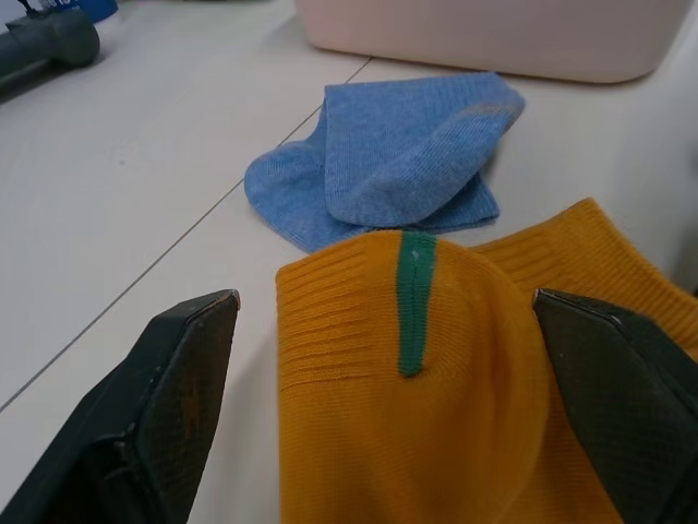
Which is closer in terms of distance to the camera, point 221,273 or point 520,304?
point 520,304

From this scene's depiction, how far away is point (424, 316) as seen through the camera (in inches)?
4.36

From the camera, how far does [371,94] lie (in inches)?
8.64

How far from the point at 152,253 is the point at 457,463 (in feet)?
0.516

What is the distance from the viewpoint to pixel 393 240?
0.128 m

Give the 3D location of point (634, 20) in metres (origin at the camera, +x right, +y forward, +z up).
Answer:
(0.123, 0.185, 0.103)

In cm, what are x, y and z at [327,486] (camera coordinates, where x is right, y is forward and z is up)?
(-0.5, 10.3, -5.4)

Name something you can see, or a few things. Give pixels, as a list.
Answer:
- blue sock (398, 152)

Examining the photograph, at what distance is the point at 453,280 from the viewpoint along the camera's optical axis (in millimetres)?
115

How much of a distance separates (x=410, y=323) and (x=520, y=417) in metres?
0.034

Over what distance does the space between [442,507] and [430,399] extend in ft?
0.075

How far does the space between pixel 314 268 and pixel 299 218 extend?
0.055 metres

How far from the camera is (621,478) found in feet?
0.228

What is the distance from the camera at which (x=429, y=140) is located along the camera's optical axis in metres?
0.164

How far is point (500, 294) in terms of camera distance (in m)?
0.104

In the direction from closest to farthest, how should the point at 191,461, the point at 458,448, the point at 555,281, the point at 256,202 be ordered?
the point at 191,461
the point at 458,448
the point at 555,281
the point at 256,202

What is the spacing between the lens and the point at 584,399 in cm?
8.0

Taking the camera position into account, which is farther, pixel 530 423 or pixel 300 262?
pixel 300 262
